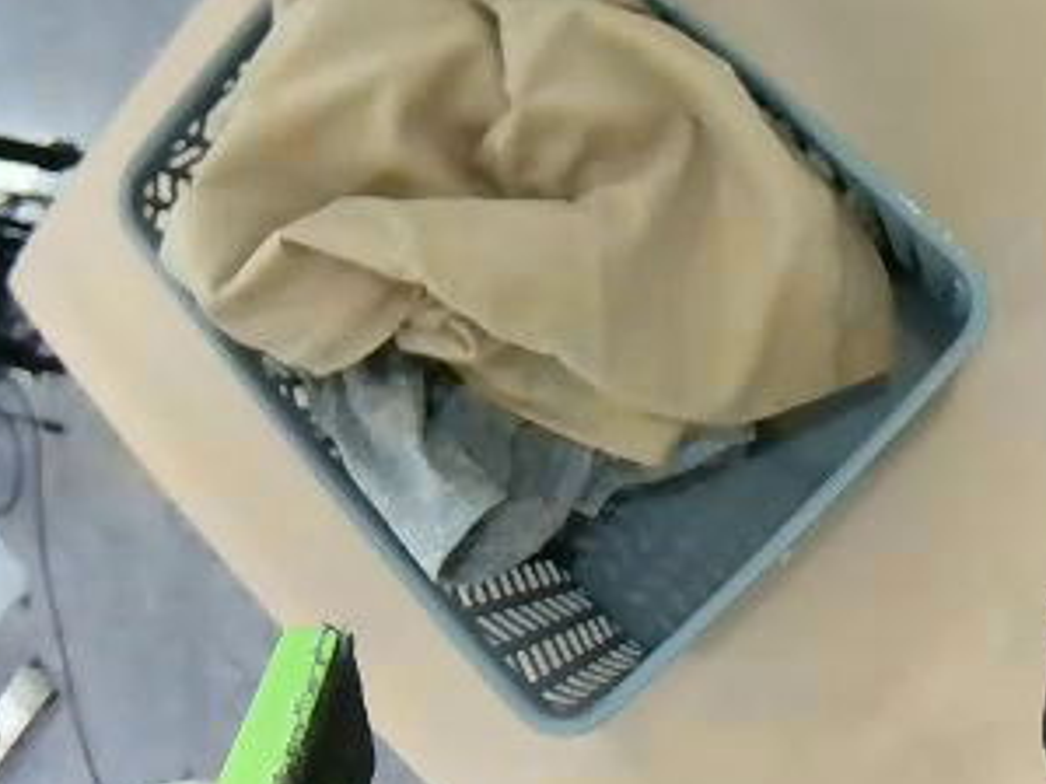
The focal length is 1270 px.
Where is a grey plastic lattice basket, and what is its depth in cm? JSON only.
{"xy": [568, 635], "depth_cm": 49.5}
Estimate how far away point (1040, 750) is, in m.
0.488
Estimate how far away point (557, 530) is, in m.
0.556
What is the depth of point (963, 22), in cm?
55.1
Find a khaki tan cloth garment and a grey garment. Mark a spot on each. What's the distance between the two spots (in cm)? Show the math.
Khaki tan cloth garment: at (484, 166), depth ≈ 44.1 cm
Grey garment: at (477, 488), depth ≈ 45.0 cm
Difference across the image ≈ 11.6 cm
Depth difference = 45.0 − 44.1 = 0.9 cm
Total distance = √(difference across the image² + depth difference²) = √(11.6² + 0.9²) = 11.6 cm
